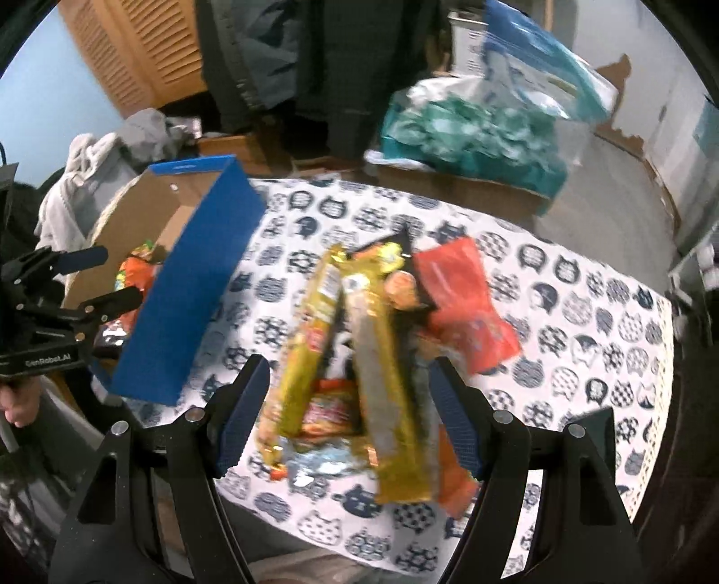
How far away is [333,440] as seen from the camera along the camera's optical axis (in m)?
0.21

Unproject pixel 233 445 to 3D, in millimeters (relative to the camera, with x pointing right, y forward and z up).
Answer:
(-36, 72, -49)

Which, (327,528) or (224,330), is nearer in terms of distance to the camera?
(327,528)

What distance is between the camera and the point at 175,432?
0.06 metres

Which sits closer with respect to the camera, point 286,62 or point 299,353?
point 299,353

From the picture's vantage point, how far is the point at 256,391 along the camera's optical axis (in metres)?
0.10

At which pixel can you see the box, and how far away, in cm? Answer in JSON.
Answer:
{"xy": [189, 292], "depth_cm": 27.6}

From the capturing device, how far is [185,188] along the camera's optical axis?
0.38 m

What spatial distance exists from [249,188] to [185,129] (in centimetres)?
75.5

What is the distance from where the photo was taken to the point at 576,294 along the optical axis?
24.7 cm

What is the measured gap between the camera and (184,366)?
0.29 metres

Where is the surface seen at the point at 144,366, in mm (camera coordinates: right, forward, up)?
(-211, 223, -78)

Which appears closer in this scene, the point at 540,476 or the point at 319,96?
the point at 540,476

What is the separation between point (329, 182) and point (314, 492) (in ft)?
1.23

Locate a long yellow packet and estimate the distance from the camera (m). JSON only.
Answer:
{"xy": [387, 382], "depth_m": 0.194}

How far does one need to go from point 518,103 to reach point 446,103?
122 mm

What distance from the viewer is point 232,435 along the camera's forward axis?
0.07 m

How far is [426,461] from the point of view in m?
0.17

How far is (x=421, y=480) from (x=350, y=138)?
489mm

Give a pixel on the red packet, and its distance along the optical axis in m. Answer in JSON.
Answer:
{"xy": [463, 306], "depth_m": 0.256}
